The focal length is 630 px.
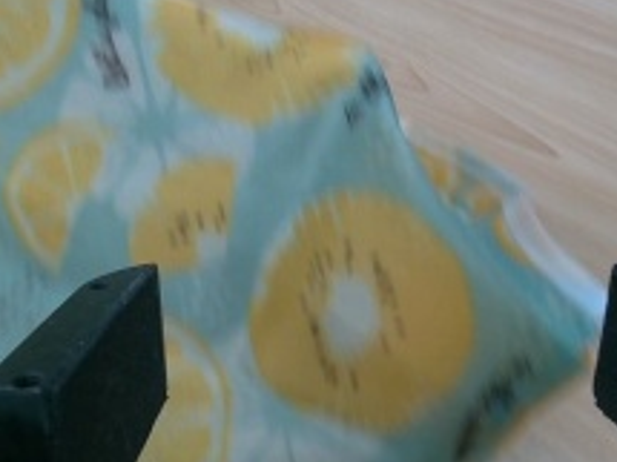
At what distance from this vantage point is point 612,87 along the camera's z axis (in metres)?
0.31

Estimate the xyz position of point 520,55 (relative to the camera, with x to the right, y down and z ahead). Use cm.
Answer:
(11.1, -9.1, 32.5)

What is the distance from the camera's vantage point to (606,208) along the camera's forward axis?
27.0 cm

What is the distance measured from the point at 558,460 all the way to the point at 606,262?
0.287 ft

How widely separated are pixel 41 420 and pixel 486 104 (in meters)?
0.28

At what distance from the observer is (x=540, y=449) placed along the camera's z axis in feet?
0.71

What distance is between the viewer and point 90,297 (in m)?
0.09

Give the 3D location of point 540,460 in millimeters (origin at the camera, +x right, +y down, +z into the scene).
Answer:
(82, 81, 214)

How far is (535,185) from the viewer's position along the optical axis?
0.28 m

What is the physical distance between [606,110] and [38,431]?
303mm

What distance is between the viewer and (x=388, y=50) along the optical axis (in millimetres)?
333

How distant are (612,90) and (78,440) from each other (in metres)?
0.31

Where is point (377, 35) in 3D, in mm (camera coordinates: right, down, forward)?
(37, -104, 339)

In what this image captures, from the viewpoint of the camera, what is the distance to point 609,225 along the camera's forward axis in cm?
26.5

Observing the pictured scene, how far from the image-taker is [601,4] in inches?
13.54

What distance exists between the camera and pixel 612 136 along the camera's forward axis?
292 millimetres
